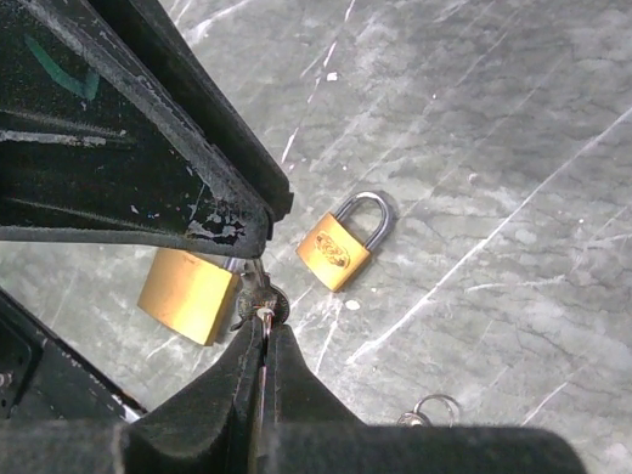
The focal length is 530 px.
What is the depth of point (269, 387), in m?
0.096
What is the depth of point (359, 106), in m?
0.316
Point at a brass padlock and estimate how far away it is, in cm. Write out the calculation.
Location: (333, 254)
Edges: (315, 273), (381, 197)
Apparent size = √((381 − 315)² + (273 − 197)²) = 101 px
Actual size ≈ 5.7 cm
Depth = focal length × actual size / apparent size = 530 × 5.7 / 101 = 29.9 cm
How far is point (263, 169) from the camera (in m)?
0.133
